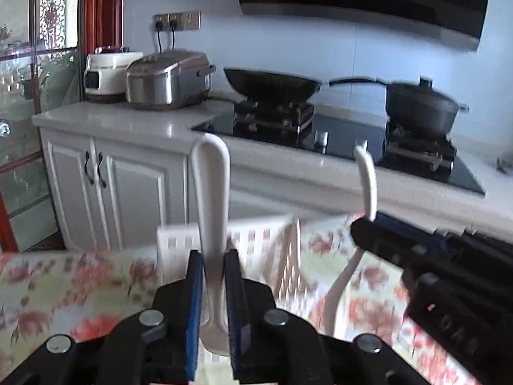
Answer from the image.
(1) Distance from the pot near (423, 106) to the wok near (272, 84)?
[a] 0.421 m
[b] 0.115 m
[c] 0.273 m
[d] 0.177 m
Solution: a
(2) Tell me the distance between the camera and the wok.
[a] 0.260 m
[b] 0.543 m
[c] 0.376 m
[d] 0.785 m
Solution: d
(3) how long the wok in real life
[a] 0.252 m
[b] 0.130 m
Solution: a
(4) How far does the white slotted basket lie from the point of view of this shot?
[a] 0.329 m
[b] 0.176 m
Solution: a
